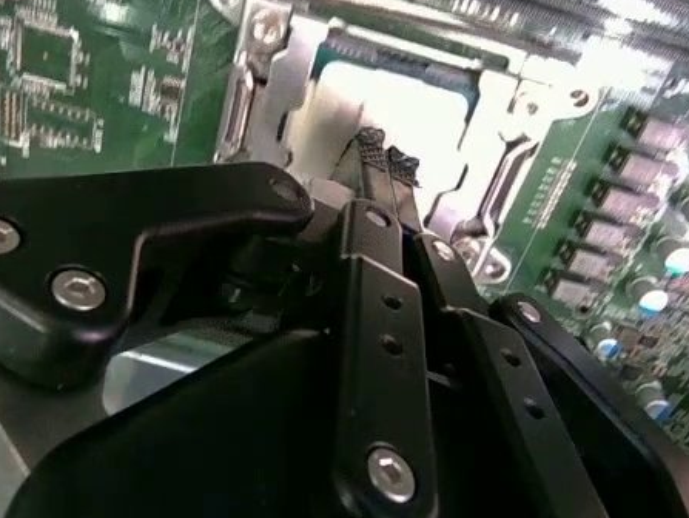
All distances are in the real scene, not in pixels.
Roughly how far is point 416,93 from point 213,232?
0.078 metres

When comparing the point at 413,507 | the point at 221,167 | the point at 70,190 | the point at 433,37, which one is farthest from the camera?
the point at 433,37

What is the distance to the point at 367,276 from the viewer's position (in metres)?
0.095

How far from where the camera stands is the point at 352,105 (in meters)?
0.154

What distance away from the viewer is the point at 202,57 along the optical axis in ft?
0.516

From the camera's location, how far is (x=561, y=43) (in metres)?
0.150

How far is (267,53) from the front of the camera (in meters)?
0.152

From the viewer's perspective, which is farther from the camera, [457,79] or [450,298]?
[457,79]

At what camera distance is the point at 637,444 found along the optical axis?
95mm

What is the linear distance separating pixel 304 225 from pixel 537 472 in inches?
2.25

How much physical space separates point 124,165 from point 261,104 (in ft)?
0.160

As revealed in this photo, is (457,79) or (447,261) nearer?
(447,261)

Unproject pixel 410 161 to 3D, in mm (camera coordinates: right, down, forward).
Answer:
(17, -26, 159)

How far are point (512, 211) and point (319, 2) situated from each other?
7.9 centimetres

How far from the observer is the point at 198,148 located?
0.562 feet

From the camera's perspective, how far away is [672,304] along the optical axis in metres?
0.191

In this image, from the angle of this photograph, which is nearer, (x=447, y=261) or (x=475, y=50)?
(x=447, y=261)

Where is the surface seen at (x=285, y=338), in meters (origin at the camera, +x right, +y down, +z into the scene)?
(-0.008, 0.011, 0.087)

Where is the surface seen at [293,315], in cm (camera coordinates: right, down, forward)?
(-0.9, 1.0, 10.7)

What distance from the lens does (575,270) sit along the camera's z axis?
0.178m

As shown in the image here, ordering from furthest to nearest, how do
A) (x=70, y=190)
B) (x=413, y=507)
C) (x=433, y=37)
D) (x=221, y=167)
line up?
(x=433, y=37) > (x=221, y=167) > (x=70, y=190) > (x=413, y=507)

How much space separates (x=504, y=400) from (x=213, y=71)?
116 mm

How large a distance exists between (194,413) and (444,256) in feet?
0.224
